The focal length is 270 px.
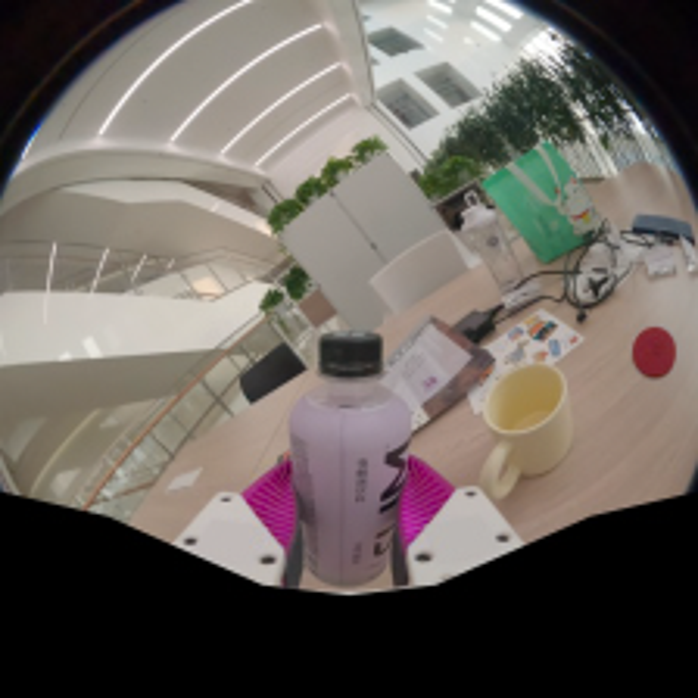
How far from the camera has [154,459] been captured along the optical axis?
306.5cm

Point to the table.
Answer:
(609,422)

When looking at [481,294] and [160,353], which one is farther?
[160,353]

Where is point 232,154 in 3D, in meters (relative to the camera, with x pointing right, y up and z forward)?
(-2.615, 4.262, 4.404)

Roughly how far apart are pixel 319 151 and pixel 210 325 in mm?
5157

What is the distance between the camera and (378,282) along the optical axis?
1.001 meters

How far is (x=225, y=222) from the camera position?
4691 millimetres

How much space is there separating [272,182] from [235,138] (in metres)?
2.226

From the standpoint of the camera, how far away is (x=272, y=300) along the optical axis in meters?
3.163

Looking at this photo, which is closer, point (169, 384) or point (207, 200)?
point (169, 384)

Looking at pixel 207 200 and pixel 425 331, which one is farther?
pixel 207 200

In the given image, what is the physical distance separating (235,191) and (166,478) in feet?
22.864

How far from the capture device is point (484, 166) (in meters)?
3.116

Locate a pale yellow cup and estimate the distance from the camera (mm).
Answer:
[525, 415], 268 mm

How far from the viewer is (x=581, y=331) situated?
298 millimetres

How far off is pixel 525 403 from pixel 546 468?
87 mm

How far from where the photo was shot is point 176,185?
135.01 inches

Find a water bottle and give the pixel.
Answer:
(353, 462)

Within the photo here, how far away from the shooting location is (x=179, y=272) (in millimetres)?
4390

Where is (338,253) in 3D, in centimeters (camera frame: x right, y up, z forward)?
(-13.2, 97.3, 272.2)
